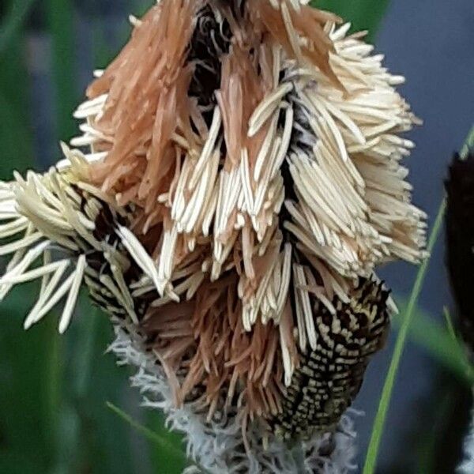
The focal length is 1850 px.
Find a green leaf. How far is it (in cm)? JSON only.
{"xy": [399, 351], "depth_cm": 13.5}
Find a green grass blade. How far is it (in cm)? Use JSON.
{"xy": [146, 432], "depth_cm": 13.3}
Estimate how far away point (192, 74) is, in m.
0.12
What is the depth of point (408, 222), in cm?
11.9
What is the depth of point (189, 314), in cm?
12.0
